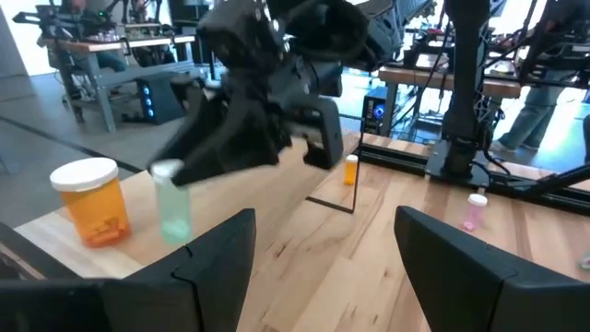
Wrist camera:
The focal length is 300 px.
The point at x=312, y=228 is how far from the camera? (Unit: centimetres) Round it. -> 52 centimetres
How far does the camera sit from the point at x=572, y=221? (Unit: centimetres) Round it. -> 55 centimetres
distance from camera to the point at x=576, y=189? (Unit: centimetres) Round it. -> 61 centimetres
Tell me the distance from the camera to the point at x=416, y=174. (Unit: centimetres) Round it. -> 69 centimetres
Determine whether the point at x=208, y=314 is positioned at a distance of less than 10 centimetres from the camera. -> yes
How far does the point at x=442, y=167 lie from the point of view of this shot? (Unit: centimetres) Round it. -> 68 centimetres
